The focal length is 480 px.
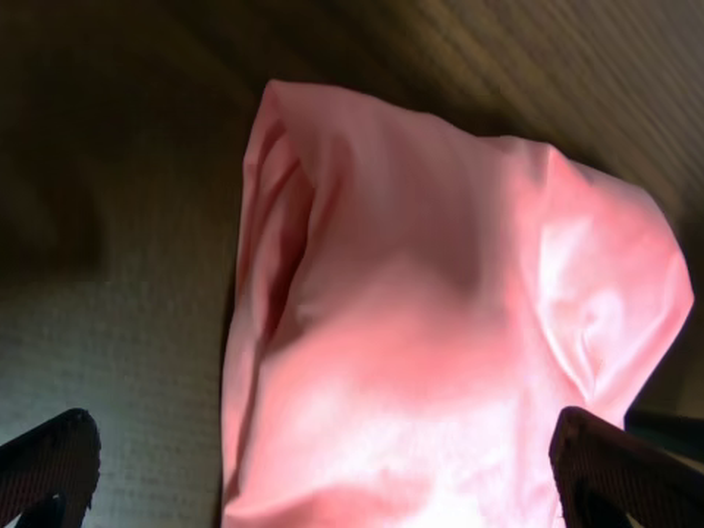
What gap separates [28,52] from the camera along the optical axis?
0.106 m

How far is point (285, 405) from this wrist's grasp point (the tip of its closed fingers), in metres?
0.034

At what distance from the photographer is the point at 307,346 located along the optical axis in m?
0.125

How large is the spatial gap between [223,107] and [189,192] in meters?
0.026

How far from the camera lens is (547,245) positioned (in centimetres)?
15.6

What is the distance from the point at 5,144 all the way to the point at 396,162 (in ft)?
0.324

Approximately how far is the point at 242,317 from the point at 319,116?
0.196ft

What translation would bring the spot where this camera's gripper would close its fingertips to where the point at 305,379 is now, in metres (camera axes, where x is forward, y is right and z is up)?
(0.032, -0.004, 0.003)

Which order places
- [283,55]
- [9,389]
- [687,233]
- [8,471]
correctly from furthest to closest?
[687,233], [283,55], [9,389], [8,471]

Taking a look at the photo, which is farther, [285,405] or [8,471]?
[285,405]

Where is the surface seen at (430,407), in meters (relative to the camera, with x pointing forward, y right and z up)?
(0.139, 0.022, -0.041)

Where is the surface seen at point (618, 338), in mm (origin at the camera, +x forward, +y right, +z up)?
(179, 96, -27)

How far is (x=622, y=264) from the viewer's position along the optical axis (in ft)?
0.564

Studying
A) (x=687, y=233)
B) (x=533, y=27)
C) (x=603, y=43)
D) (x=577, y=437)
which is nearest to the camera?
(x=577, y=437)

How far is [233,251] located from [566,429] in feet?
0.323

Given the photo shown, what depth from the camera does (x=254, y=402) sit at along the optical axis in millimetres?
127

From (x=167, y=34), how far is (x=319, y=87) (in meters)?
0.042

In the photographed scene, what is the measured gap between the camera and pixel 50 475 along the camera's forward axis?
0.076 metres

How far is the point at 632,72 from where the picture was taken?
230 mm

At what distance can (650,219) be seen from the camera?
0.178 meters

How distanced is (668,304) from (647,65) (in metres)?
0.122

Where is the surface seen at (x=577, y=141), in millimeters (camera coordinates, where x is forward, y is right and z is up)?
(219, 100, 54)

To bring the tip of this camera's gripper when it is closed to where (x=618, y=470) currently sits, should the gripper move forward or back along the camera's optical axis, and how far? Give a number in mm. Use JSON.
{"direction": "back", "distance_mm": 17}

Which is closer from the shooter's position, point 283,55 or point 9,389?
point 9,389

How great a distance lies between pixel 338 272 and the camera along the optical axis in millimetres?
127

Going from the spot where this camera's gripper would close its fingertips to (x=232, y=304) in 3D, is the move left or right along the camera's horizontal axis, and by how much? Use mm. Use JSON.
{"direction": "left", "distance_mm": 29}

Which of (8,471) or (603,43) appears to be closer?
(8,471)
